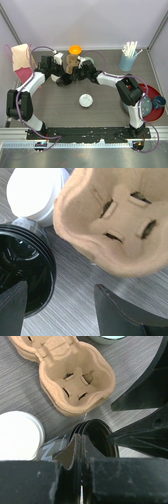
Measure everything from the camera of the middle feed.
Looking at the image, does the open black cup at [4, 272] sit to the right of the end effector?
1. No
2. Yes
1
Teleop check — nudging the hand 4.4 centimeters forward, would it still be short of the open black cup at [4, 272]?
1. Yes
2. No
2
